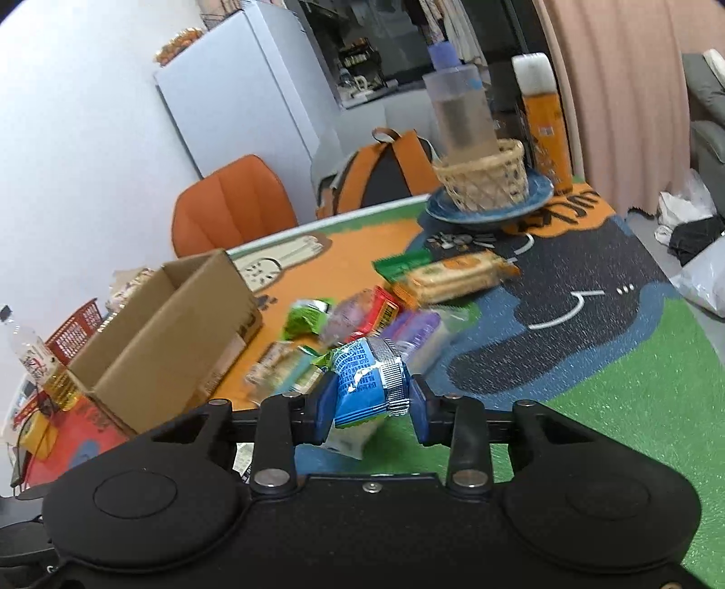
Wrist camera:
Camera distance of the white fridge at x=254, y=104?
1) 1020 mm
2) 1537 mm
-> 1)
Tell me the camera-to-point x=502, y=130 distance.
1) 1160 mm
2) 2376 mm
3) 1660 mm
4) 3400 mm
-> 2)
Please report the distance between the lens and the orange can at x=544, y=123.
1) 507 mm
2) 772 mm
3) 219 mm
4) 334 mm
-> 4)
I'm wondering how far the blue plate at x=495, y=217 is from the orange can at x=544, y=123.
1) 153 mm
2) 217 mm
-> 1)
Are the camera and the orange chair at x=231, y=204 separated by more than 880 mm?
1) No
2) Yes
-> 2)
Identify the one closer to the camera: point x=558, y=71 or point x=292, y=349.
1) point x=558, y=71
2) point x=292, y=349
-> 2)
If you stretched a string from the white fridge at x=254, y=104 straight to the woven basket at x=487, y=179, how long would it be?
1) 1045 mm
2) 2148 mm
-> 1)
